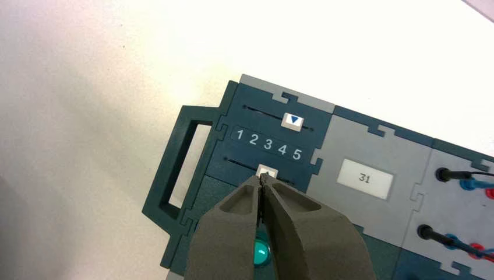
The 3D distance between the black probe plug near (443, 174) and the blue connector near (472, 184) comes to 0.023 metres.
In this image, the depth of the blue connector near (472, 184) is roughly 0.219 metres.
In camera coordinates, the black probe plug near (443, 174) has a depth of 0.225 metres.
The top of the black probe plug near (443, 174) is 0.114 metres above the table.
